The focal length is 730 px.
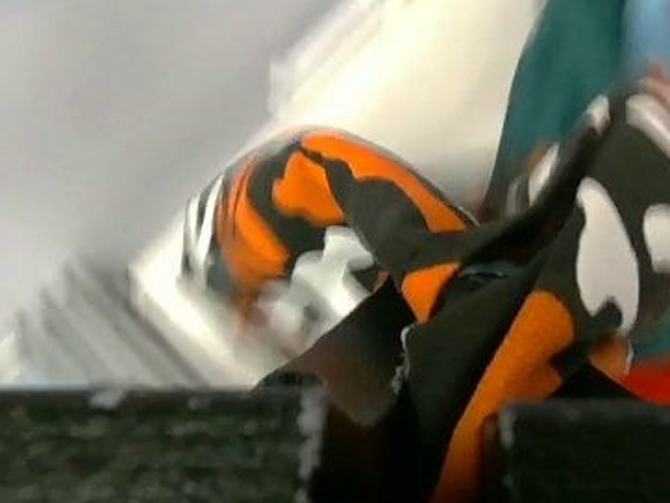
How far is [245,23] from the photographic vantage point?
70.7 cm

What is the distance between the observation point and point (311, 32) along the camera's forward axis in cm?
75.8

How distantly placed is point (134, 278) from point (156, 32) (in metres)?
0.253

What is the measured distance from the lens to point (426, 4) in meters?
0.844

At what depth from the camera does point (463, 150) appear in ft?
2.276

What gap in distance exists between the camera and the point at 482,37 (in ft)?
2.547

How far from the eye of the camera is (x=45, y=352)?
2.440ft

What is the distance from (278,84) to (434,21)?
21.1cm

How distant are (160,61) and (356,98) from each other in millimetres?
220

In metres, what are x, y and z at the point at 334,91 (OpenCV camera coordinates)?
(0.003, -0.182, 0.805)

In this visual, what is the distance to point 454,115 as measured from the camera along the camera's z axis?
2.382 feet

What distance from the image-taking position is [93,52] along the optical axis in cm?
63.4

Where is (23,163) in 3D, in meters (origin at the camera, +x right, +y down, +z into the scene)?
(-0.262, -0.076, 0.646)

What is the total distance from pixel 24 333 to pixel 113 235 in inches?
4.81

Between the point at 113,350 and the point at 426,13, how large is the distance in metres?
0.512

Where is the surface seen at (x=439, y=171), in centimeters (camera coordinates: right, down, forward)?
(10.6, -8.1, 69.3)

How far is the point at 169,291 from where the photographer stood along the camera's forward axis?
0.743 meters

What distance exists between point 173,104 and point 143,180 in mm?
80
